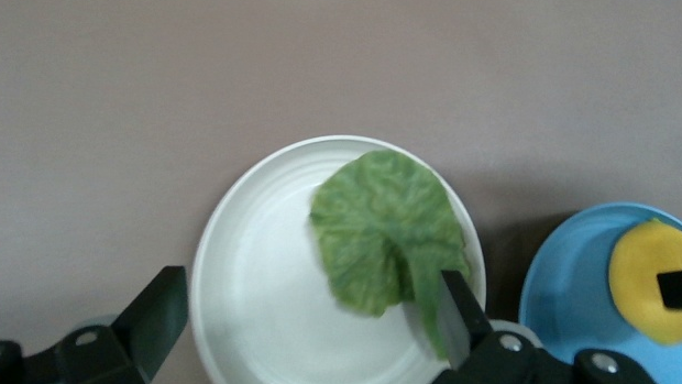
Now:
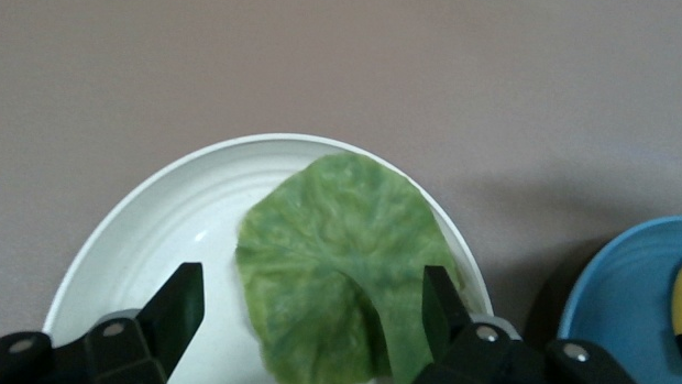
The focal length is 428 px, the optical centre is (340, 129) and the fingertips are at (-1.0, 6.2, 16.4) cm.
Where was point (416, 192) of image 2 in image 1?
[436, 179]
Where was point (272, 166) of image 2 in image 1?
[334, 157]
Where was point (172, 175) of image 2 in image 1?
[267, 163]
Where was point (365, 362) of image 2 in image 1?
[396, 292]
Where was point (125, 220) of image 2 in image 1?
[238, 194]
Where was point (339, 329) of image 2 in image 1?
[380, 270]
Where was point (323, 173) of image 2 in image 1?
[371, 163]
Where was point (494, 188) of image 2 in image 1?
[490, 174]
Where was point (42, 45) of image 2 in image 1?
[159, 57]
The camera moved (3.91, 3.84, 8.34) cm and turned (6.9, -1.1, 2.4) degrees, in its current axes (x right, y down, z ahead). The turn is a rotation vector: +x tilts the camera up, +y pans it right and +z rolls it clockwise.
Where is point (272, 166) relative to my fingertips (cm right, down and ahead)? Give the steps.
In image 1: (334, 157)
Lens distortion: small
With the camera's turn undone = (334, 157) rotated by (-6.9, 1.1, -2.4) degrees = (344, 209)
Shift in x = 344 − 272 = 72 px
Pixels from centre = 344 − 340 = 4 px
Depth = (focal length × move right − pixels from centre × move ahead) / shift = (428 × 3.91 − 4 × 8.34) / 72 = (1673.48 − 33.36) / 72 = 1640.12 / 72 = 22.8 cm
Right of the camera = (x − centre x) × depth / focal length = (272 − 340) × 22.8 / 428 = -3.6 cm
Down from the camera = (y − centre y) × depth / focal length = (166 − 129) × 22.8 / 428 = 2.0 cm
From the fingertips = (right, down, depth) − fingertips = (-3.6, 2.0, 22.8) − (-1.0, 6.2, 16.4) = (-2.6, -4.2, 6.4) cm
Between the fingers? no
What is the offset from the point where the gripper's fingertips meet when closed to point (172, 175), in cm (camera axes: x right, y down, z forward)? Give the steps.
In image 1: (267, 163)
Lens distortion: small
With the camera's turn undone = (267, 163) rotated by (-6.9, 1.1, -2.4) degrees = (277, 218)
Shift in x = 277 − 172 = 105 px
Pixels from centre = 277 − 340 = -63 px
Depth = (focal length × move right − pixels from centre × move ahead) / shift = (428 × 3.91 − (-63) × 8.34) / 105 = (1673.48 − (-525.42)) / 105 = 2198.9 / 105 = 20.9 cm
Right of the camera = (x − centre x) × depth / focal length = (172 − 340) × 20.9 / 428 = -8.2 cm
Down from the camera = (y − centre y) × depth / focal length = (175 − 129) × 20.9 / 428 = 2.2 cm
From the fingertips = (right, down, depth) − fingertips = (-8.2, 2.2, 20.9) − (-1.0, 6.2, 16.4) = (-7.2, -4.0, 4.5) cm
Between the fingers? no
